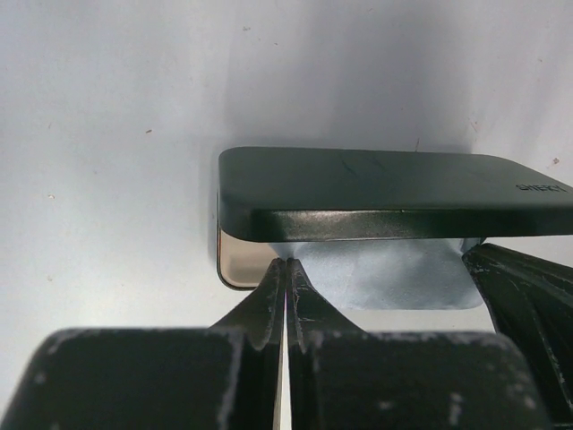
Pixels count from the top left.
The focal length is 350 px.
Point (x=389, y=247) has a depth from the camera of 0.176m.
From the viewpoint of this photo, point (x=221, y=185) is 0.133m away.
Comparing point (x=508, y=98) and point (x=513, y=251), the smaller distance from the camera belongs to point (x=513, y=251).
